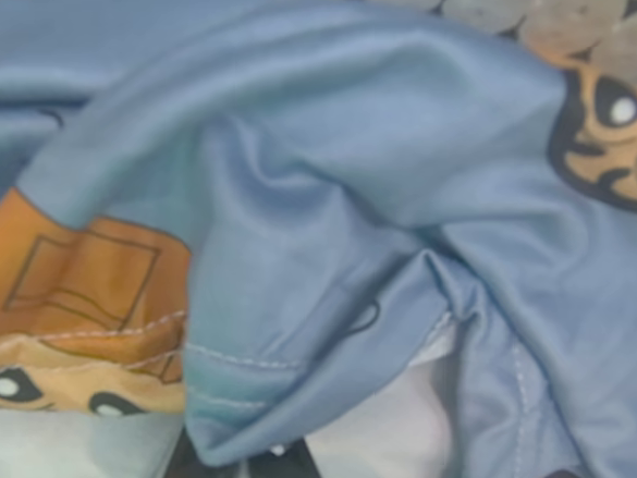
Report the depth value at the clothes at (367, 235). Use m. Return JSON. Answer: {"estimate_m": 0.08}
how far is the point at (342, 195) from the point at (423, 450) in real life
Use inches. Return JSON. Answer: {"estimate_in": 2}
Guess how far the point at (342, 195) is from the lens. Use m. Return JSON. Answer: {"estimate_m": 0.08}
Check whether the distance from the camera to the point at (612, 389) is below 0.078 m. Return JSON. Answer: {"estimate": false}
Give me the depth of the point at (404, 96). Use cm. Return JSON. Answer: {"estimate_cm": 8}
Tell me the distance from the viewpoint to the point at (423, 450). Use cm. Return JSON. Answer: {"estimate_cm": 11}
